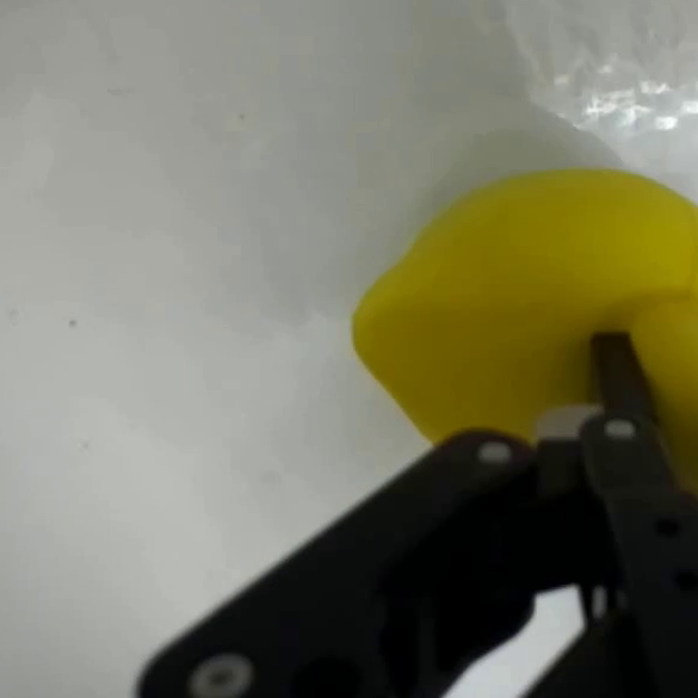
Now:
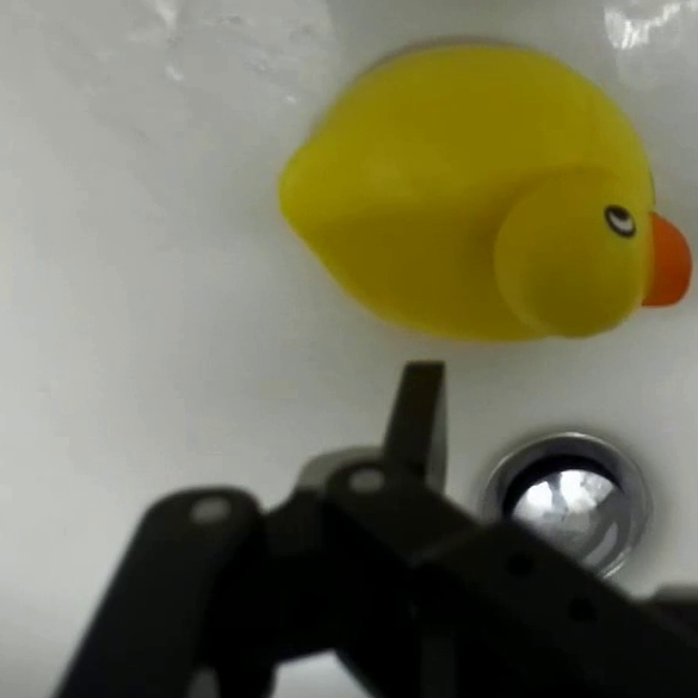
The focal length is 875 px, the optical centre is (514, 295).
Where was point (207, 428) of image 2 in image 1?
hidden
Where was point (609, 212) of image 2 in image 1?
moved
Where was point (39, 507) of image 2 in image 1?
hidden
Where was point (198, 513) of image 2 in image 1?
on the gripper
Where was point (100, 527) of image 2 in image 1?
hidden
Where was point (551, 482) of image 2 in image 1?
out of view
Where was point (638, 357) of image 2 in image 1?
out of view
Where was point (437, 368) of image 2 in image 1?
on the gripper
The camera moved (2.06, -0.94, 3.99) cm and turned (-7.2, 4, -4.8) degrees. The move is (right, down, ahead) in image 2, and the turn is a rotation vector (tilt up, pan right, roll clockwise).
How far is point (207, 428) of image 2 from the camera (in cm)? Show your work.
Match in image 1: hidden, so can't triangulate
Estimated depth ≈ 21.2 cm
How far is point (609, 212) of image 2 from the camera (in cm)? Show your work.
Match in image 1: it moved, so can't triangulate
Estimated depth ≈ 16.6 cm
